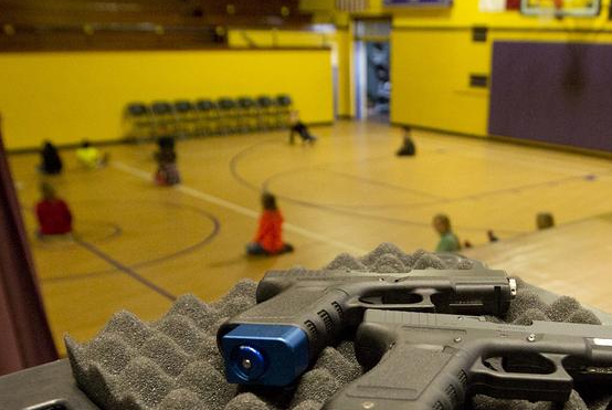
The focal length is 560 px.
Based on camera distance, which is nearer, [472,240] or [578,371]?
[578,371]

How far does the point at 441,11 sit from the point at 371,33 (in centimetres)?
255

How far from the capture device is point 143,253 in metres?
5.55

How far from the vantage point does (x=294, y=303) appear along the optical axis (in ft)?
3.99

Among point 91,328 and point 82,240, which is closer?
point 91,328

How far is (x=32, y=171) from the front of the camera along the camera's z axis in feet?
29.5

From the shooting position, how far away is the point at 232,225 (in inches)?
248

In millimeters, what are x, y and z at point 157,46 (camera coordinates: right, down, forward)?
(-3040, -3258, 11612)

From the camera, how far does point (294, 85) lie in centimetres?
1309

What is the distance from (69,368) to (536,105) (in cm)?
1028

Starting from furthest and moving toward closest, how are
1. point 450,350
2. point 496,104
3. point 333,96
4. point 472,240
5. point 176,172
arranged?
1. point 333,96
2. point 496,104
3. point 176,172
4. point 472,240
5. point 450,350

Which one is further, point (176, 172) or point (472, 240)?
point (176, 172)

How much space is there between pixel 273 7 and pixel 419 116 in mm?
5084

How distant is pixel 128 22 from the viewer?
481 inches

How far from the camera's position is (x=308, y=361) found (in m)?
1.13

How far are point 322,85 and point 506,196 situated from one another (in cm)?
718

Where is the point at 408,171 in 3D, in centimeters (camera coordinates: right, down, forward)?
(159, -52, 862)

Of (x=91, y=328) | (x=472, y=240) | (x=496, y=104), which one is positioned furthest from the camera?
(x=496, y=104)

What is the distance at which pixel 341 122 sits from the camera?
1398cm

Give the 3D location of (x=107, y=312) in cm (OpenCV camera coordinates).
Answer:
(-146, 79, 435)

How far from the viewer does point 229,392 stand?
1.15m

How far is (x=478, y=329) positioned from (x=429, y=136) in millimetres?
11164

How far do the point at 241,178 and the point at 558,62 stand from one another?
5.97 metres
